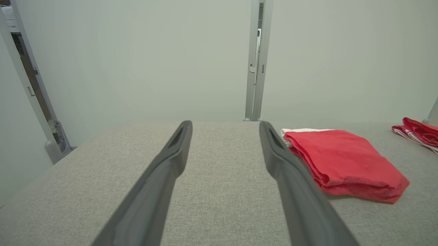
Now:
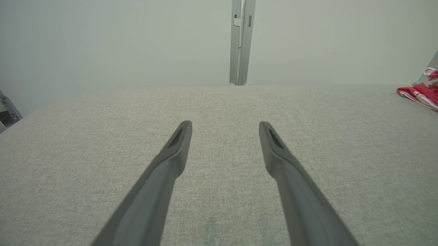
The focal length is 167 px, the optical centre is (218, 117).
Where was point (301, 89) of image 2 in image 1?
[306, 126]
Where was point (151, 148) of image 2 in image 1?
[190, 166]
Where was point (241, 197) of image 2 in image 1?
[254, 201]
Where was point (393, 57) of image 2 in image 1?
[397, 96]
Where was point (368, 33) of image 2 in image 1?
[369, 77]
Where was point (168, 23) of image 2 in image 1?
[197, 70]
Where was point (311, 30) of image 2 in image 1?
[316, 75]
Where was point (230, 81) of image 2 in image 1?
[246, 116]
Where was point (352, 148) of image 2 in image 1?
hidden
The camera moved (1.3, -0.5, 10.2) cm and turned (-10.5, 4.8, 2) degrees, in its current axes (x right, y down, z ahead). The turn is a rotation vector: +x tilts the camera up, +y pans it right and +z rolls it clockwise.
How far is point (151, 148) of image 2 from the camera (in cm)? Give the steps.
In image 1: (190, 166)
Lens distortion: small
Corrected for the turn = (190, 166) rotated by (10.5, -4.8, -2) degrees = (178, 136)
Shift in x = 178 - 151 = 27 px
Pixels from centre = 178 - 218 = -40 px
Depth = (focal length * move right - pixels from centre * move ahead) / shift = (167 * 1.3 - (-40) * 10.2) / 27 = (217.1 - (-408)) / 27 = 625.1 / 27 = 23.2 cm
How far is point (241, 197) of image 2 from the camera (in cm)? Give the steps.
In image 1: (254, 201)
Lens distortion: small
Corrected for the turn = (254, 201) rotated by (10.5, -4.8, -2) degrees = (240, 164)
Shift in y = 164 - 197 = -33 px
Pixels from centre = 164 - 117 = 47 px
Depth = (focal length * move down - pixels from centre * move ahead) / shift = (167 * (-0.5) - 47 * 10.2) / (-33) = (-83.5 - 479.4) / (-33) = -562.9 / (-33) = 17.1 cm
